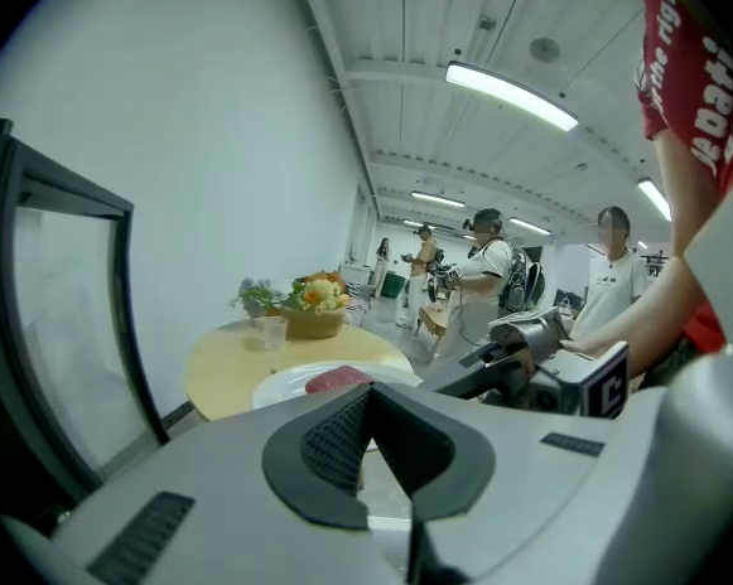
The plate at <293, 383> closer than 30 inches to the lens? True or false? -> True.
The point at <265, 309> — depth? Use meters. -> 0.563 meters.
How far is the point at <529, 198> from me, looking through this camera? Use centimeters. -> 259.9 centimeters.
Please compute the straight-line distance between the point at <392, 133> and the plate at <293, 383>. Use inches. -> 122.1 inches.
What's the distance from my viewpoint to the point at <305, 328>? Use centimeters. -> 58.0 centimeters.
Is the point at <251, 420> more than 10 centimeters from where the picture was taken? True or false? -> False.
